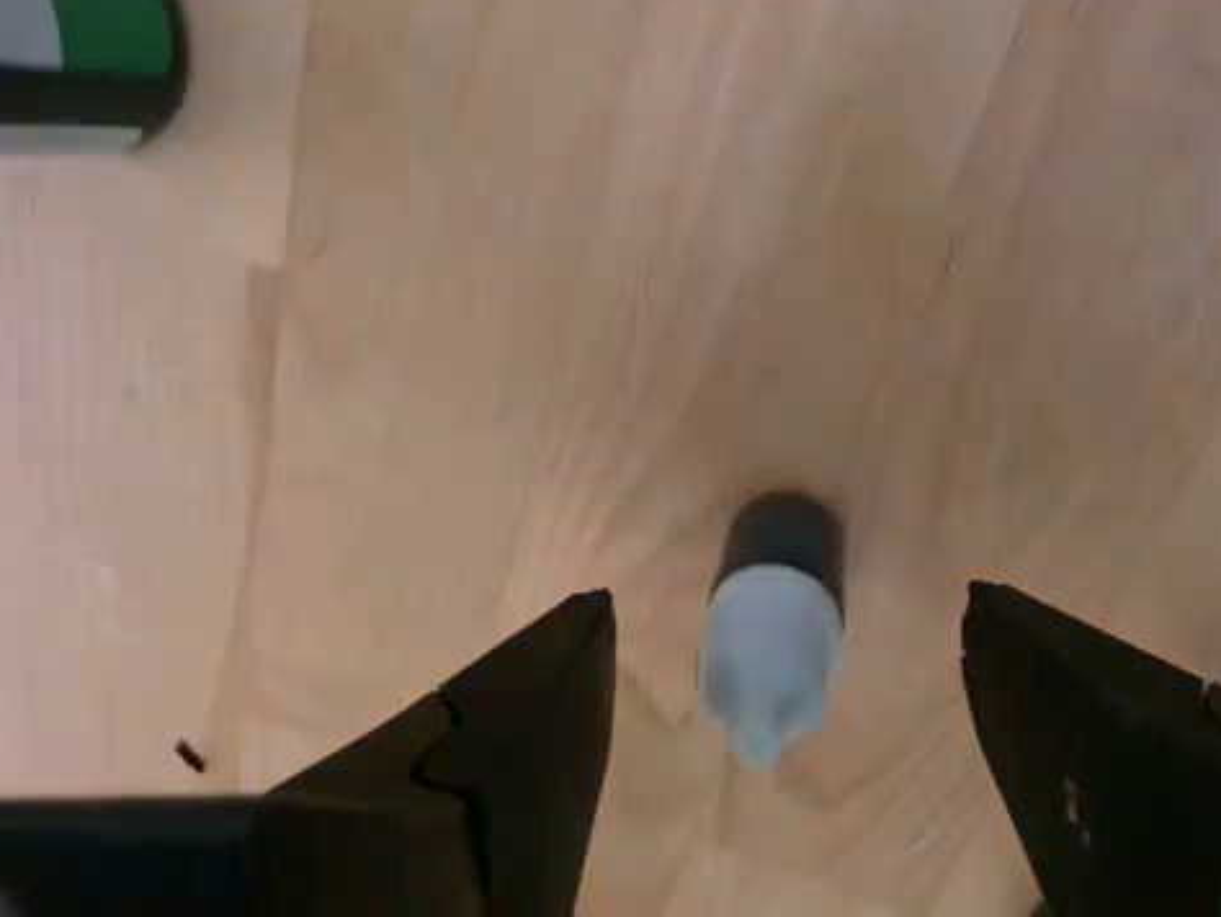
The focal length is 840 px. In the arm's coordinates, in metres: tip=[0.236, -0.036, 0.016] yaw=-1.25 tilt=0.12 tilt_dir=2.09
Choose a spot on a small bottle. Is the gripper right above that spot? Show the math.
Small bottle: at (776, 598)
Spot straight below the gripper: (782, 607)
Error right in the image ~ 0.000 m
Error up in the image ~ 0.006 m
Image right, in the arm's axes = (cos(yaw), sin(yaw)) = (cos(-1.25), sin(-1.25)) = (0.315, -0.949)
Image up, in the arm's axes = (-sin(yaw), cos(yaw)) = (0.949, 0.315)
Move = error right * image right + error up * image up = 0.000 * (0.315, -0.949) + 0.006 * (0.949, 0.315) = (0.006, 0.002) m
Goal = tip + move = (0.236, -0.036) + (0.006, 0.002) = (0.242, -0.034) m
Length of the move = sqrt(0.006**2 + 0.002**2) = 0.006 m
Lined up (within 0.02 m)? 0.006 < 0.02, so yes
